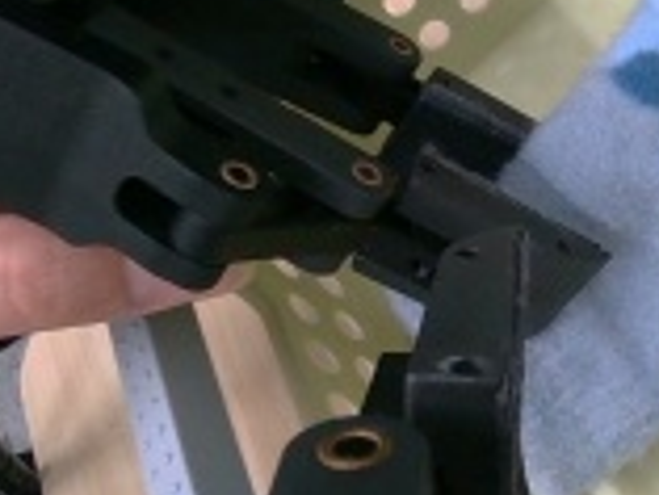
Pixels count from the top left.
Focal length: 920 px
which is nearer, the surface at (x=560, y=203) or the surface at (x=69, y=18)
The surface at (x=69, y=18).
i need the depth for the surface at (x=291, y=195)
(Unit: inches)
5.7 in.
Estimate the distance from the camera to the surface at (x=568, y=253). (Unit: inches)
6.1 in.
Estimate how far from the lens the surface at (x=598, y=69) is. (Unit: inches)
6.7 in.
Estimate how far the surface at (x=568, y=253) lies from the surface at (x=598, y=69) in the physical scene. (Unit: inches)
1.6 in.
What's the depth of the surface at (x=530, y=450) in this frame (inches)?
6.9 in.
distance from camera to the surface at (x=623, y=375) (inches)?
6.6 in.
